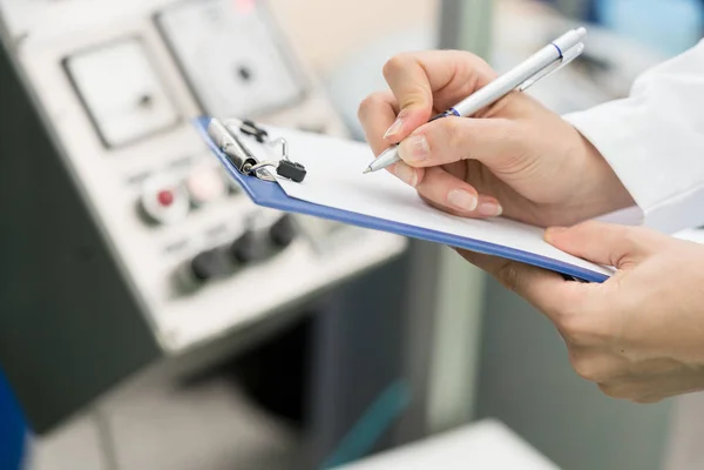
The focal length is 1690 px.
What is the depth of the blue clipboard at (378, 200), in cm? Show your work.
Edge pixels: (237, 181), (608, 268)
Real span ≈ 19.1 cm
Apparent span = √((608 − 237)² + (268 − 181)²) = 381 px
Distance = focal length × real span ÷ apparent span = 1690 × 19.1 ÷ 381 = 84.7 cm
